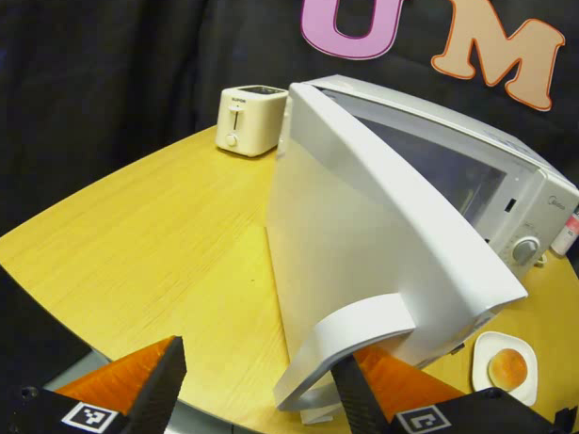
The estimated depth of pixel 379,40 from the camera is 62.6 cm.
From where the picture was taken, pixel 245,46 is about 76.0 cm away.
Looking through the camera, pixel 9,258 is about 28.2 cm away.
